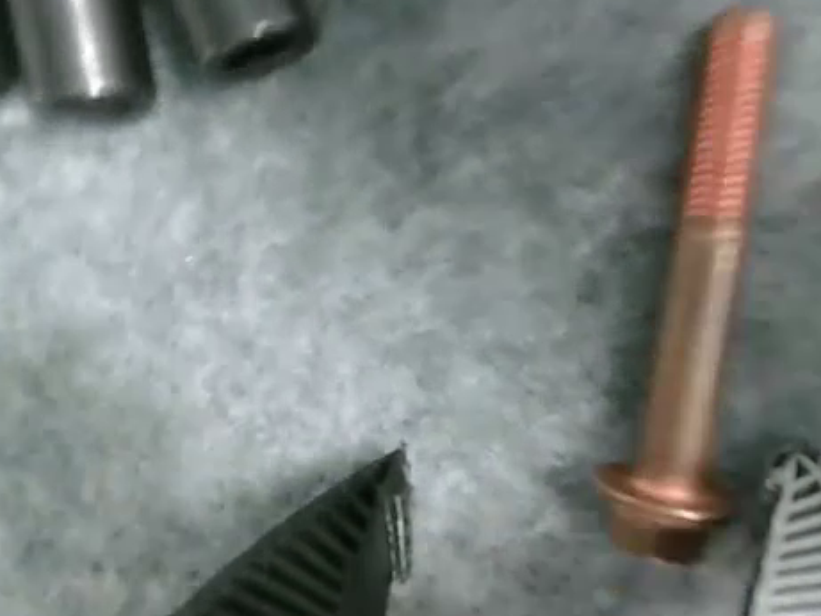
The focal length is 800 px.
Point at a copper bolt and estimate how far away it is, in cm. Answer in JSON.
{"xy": [697, 287], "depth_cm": 11.3}
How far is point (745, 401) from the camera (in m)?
0.121
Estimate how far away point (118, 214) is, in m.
0.141
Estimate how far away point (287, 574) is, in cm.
10.1
